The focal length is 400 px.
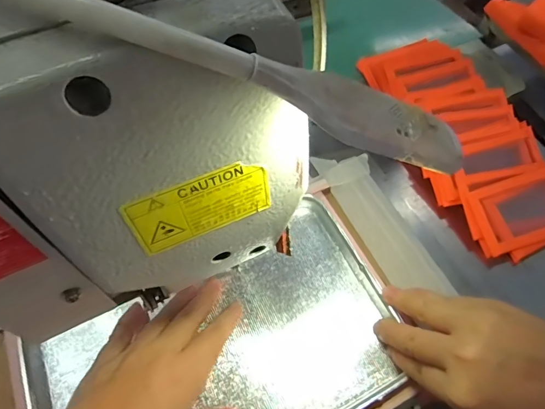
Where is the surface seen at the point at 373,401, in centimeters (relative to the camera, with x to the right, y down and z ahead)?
(7.2, 14.0, 28.0)

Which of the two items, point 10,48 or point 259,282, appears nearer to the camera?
point 10,48

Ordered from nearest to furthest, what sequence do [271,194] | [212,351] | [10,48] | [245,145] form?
[10,48]
[245,145]
[271,194]
[212,351]

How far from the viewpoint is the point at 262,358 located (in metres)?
0.311

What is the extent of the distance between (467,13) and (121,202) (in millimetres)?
1235

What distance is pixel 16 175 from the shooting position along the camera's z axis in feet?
0.438

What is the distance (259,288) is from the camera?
341mm

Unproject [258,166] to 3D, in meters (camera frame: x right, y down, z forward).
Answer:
(-0.005, -0.016, 0.174)

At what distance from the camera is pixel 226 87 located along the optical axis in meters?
0.143

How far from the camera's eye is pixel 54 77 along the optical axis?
0.398 feet

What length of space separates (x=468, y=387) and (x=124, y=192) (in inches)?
8.45

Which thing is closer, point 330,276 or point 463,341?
point 463,341

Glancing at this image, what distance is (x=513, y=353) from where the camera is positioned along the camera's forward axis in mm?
222

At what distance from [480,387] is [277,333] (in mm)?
152

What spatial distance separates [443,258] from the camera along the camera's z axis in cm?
35.8

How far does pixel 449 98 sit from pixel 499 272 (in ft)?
0.656

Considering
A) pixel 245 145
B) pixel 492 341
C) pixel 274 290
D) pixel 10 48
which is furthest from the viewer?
pixel 274 290

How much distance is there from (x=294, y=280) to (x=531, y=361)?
7.20 inches

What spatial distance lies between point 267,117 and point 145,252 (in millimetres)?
81

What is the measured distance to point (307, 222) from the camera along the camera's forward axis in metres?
0.369

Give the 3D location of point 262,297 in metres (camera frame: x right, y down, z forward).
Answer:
(-0.008, 0.078, 0.337)

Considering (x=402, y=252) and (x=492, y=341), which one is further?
(x=402, y=252)

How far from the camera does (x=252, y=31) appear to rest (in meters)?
0.135
